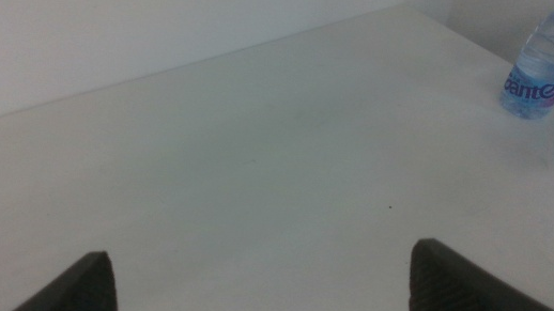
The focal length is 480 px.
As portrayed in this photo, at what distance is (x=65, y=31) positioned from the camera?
55.1 centimetres

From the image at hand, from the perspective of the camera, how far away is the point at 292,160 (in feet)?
1.801

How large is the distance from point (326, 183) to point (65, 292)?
0.444 meters

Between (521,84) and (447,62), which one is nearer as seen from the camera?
(521,84)

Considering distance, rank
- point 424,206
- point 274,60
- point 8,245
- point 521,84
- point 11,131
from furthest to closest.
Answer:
1. point 274,60
2. point 521,84
3. point 11,131
4. point 424,206
5. point 8,245

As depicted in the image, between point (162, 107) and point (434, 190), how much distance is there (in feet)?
1.111

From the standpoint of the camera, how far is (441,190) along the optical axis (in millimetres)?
529

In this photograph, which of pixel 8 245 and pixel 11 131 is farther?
pixel 11 131

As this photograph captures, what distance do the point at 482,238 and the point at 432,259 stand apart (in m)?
0.416

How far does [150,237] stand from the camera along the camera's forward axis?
45.9 centimetres

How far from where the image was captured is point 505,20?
0.896 meters

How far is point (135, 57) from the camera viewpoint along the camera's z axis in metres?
0.625

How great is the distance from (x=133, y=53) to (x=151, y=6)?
0.066 meters

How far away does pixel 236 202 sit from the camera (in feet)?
1.631

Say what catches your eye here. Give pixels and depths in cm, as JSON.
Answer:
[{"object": "bottle", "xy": [541, 55], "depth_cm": 58.5}]

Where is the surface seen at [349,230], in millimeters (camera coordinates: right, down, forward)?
(71, 74, 480)

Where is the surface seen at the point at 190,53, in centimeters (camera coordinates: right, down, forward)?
(-12.0, -14.2, 67.2)

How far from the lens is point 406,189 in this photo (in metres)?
0.527
